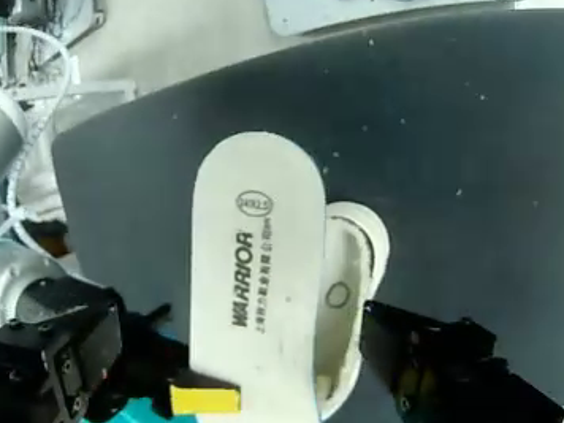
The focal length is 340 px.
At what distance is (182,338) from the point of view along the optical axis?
0.475m

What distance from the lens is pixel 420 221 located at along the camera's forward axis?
26.7 cm

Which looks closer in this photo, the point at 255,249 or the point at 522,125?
the point at 255,249

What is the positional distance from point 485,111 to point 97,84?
1463 millimetres

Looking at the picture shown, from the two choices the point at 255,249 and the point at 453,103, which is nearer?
the point at 255,249

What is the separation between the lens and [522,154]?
212 millimetres

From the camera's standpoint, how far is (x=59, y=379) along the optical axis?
58 mm

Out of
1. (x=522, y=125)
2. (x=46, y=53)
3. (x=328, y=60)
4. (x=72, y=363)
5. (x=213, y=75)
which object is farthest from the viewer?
(x=46, y=53)

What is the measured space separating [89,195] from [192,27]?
3.094 ft

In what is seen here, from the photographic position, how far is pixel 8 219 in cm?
25.0

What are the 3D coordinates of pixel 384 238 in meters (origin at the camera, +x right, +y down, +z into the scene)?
(0.089, 0.024, 0.280)

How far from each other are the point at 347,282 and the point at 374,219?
0.058 meters

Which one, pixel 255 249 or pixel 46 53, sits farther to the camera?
pixel 46 53

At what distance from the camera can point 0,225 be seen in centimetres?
25.1

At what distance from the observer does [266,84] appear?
11.58 inches

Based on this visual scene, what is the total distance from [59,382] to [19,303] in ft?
0.699

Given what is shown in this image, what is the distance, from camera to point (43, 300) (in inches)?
7.87

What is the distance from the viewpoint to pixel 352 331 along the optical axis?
0.250m

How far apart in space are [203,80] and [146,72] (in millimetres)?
1206

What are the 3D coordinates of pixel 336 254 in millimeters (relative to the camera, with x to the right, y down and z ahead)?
(43, 34, 260)

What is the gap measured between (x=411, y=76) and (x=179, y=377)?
0.265 metres

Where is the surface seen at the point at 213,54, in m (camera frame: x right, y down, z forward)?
(-0.243, -0.579, 1.121)

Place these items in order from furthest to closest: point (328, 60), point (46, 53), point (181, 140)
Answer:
point (46, 53) > point (181, 140) > point (328, 60)
